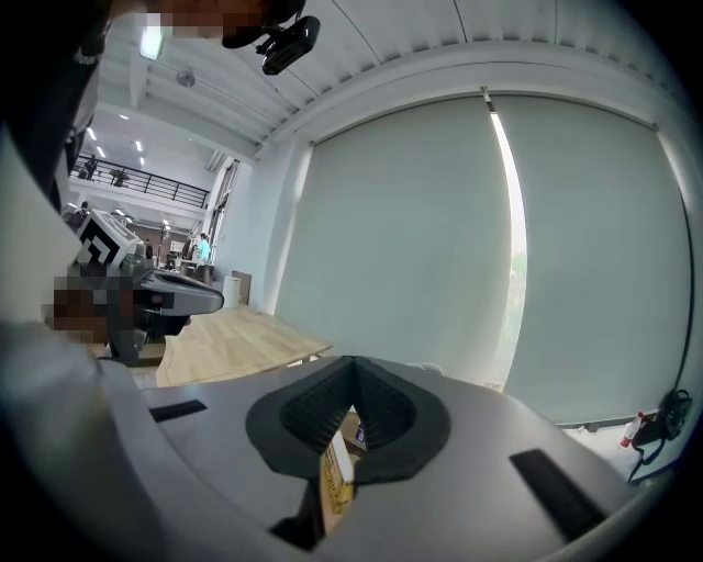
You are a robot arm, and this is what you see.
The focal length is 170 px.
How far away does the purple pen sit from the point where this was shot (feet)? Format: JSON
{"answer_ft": null}

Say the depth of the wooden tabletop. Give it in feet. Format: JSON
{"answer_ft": 2.2}

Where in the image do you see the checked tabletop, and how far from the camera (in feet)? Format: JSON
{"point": null, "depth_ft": null}

